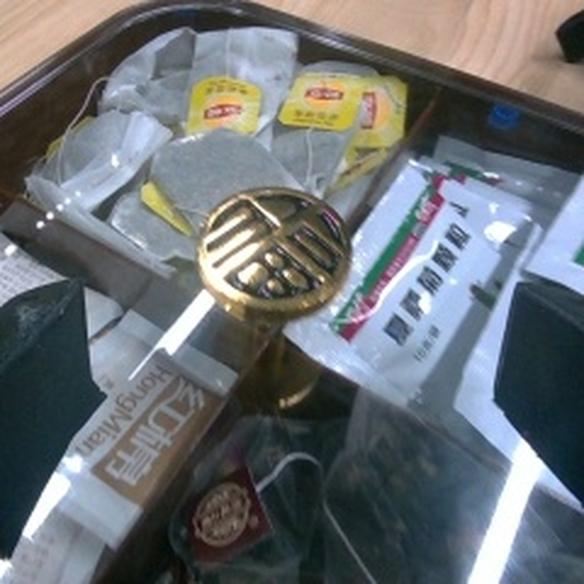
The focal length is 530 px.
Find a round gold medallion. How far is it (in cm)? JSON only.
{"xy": [276, 239], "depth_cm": 11.1}
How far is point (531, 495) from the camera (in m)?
0.121
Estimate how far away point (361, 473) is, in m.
0.125
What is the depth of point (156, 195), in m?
0.169
